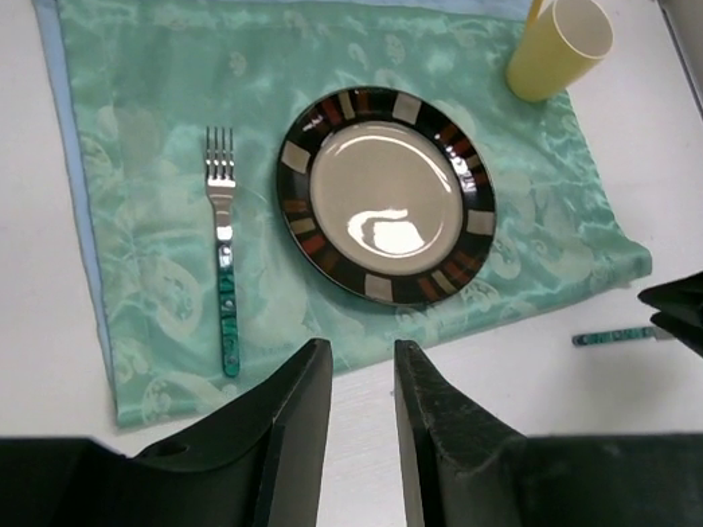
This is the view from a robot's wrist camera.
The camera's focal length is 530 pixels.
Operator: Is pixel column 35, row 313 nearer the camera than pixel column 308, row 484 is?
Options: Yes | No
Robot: No
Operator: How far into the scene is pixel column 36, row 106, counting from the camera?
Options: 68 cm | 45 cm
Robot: 45 cm
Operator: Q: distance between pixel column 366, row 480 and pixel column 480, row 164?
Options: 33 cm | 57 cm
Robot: 33 cm
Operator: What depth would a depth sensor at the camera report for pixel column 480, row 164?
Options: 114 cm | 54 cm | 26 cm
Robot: 54 cm
